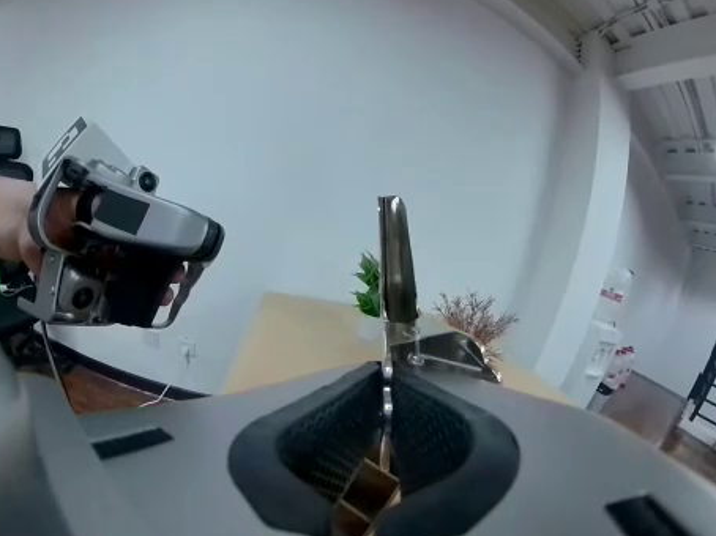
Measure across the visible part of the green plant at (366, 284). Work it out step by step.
Real span ≈ 20.1 cm
Endpoints: (366, 253), (366, 314)
Apparent span = 314 - 253 = 61 px
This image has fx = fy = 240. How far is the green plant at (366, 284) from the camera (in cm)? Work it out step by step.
Distance = focal length · real span / apparent span = 240 · 20.1 / 61 = 79.1 cm
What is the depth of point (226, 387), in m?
0.39
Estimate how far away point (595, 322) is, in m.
1.40
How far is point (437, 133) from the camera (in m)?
1.04
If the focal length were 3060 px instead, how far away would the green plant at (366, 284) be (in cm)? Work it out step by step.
Distance = focal length · real span / apparent span = 3060 · 20.1 / 61 = 1008.3 cm
